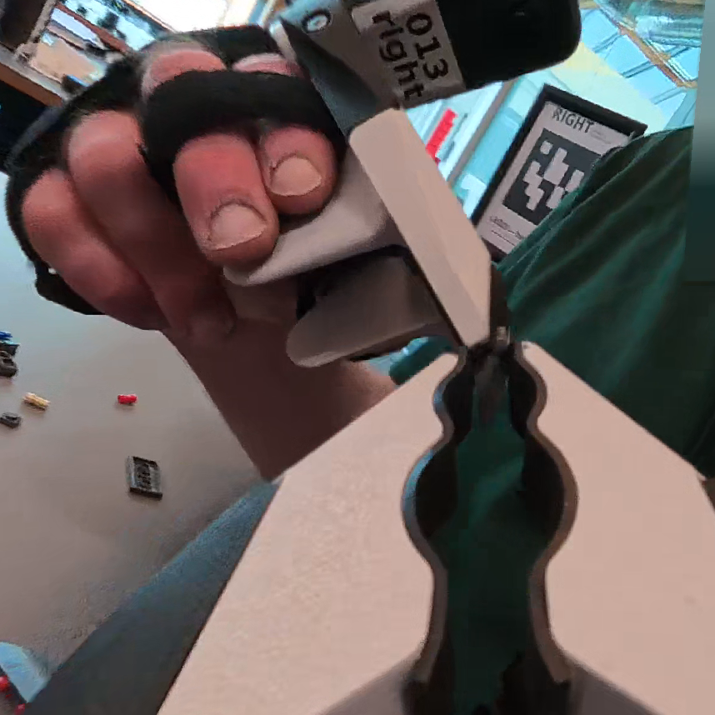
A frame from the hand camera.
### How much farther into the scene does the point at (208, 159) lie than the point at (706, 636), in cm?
11.6 centimeters

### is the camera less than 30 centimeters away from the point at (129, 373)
Nope

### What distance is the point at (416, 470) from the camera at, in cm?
9.5 centimeters

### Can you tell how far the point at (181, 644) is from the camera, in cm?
7.4 centimeters

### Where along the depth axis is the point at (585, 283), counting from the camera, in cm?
32.5 centimeters

